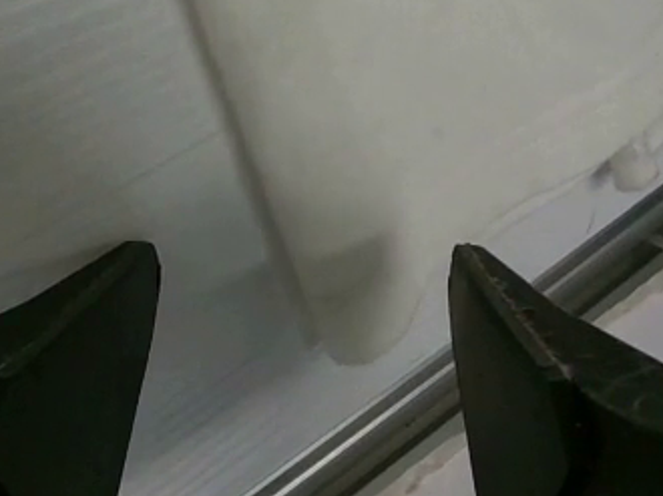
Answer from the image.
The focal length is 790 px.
Which has the larger distance to the camera, the surface at 193,33 or the surface at 581,41?
(1) the surface at 193,33
(2) the surface at 581,41
Answer: (2) the surface at 581,41
What depth does the camera see the surface at 443,412 at?
(1) 9.0 inches
(2) 12.5 inches
(3) 6.4 inches
(4) 4.6 inches
Answer: (1) 9.0 inches
What's the depth to the surface at 47,332?
(1) 3.9 inches
(2) 2.8 inches
Answer: (1) 3.9 inches
